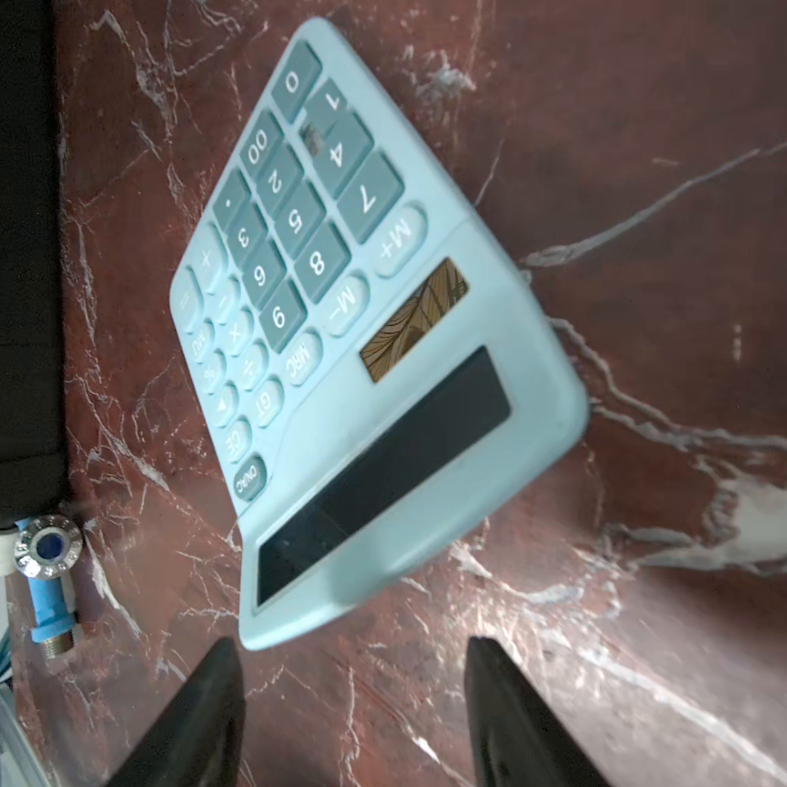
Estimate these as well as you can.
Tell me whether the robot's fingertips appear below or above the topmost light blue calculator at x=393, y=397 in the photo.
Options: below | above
below
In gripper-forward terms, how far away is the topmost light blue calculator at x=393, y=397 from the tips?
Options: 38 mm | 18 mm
38 mm
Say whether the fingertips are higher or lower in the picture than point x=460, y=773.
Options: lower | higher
higher
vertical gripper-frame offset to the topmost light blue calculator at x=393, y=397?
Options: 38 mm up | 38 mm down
38 mm up
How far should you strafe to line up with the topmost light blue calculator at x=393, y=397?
10 mm right
